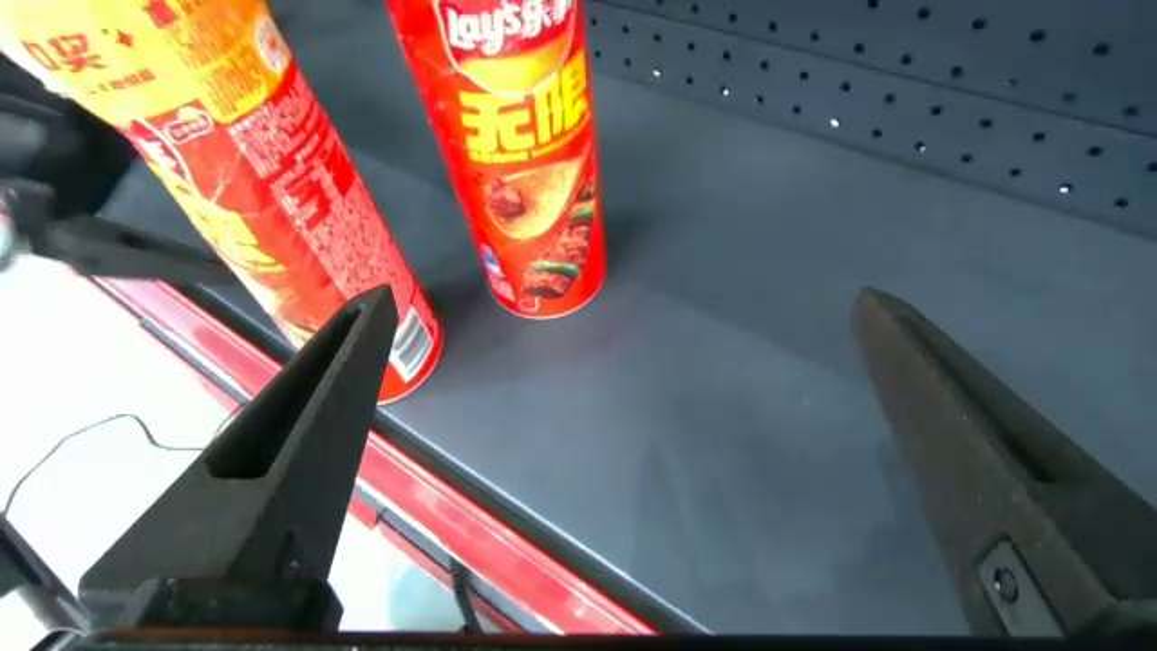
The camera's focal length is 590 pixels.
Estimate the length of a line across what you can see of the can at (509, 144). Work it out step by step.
Actual size ~ 5.8 cm
Opposite edges: (449, 167), (592, 114)
Size in pixels = sqrt((592 - 449)**2 + (167 - 114)**2) = 153 px
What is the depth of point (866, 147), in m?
0.357
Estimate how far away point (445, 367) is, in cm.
29.4
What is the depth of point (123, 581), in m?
0.063
